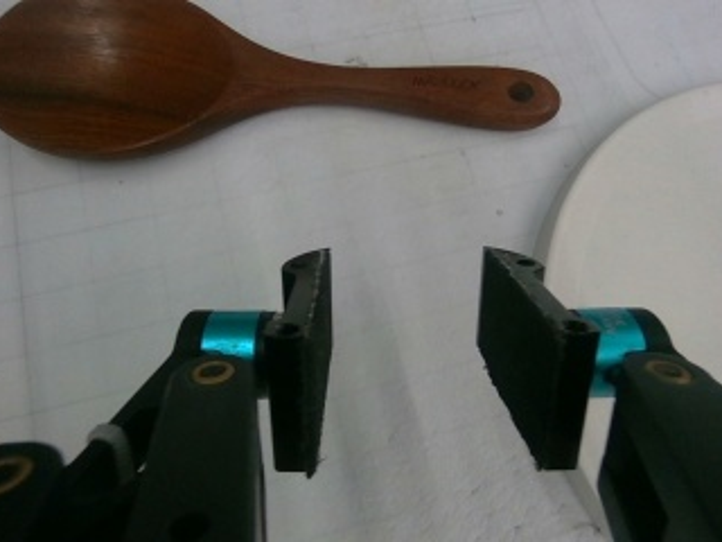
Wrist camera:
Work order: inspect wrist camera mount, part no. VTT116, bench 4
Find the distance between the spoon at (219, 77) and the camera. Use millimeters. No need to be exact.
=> Roughly 176 mm.
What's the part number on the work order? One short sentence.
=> The part number is VTT116.
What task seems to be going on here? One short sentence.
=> It looks like a tabletop manipulation task, possibly picking up the spoon or moving it to the round white item.
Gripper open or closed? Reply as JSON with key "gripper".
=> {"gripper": "open"}
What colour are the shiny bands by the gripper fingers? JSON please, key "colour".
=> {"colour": "teal"}
